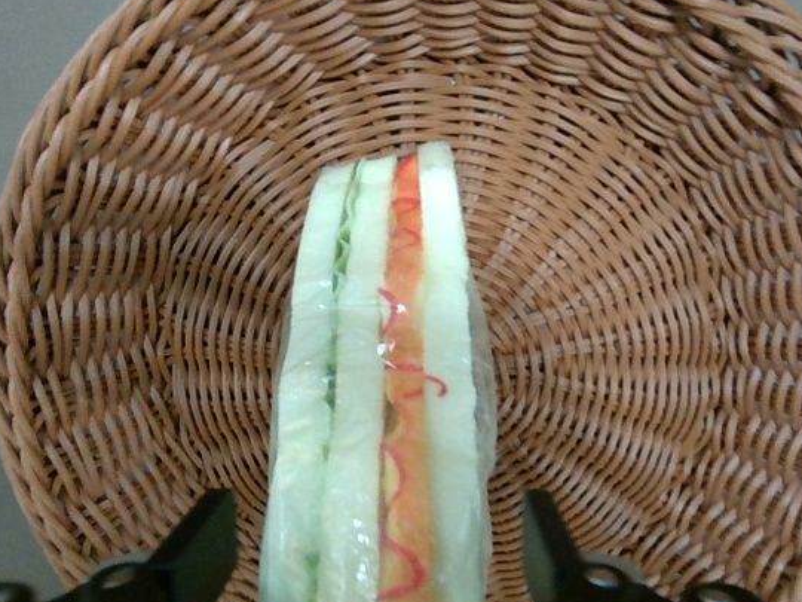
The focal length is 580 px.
finger alignment to the basket @ [660, 256] (centimeters; positive means right and down) ... [+9.7, -6.8]
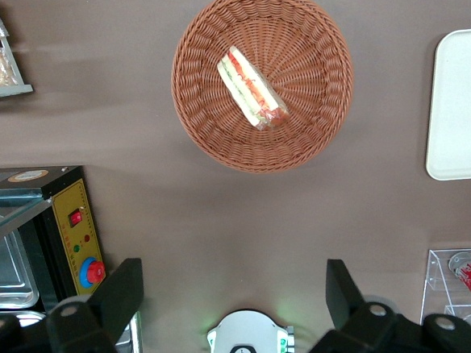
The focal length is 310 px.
finger alignment to the sandwich @ [252, 87] (centimeters; count right and down as positive) ... [+0.2, -11.4]
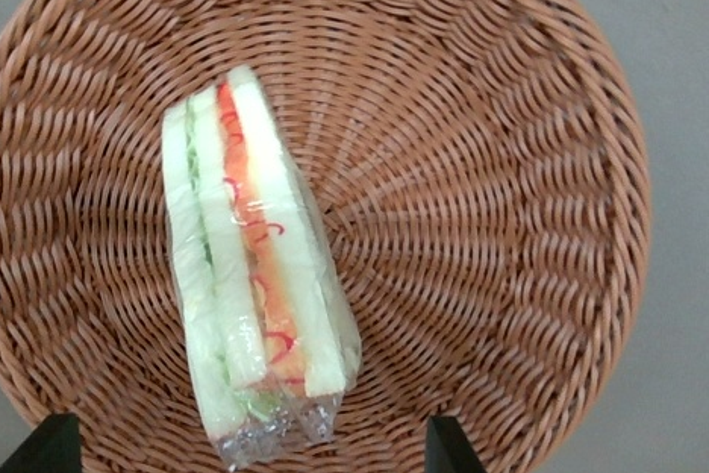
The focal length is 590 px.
finger alignment to the basket @ [496, 170] (centimeters; use signs: + is right and down) ... [+10.5, -6.4]
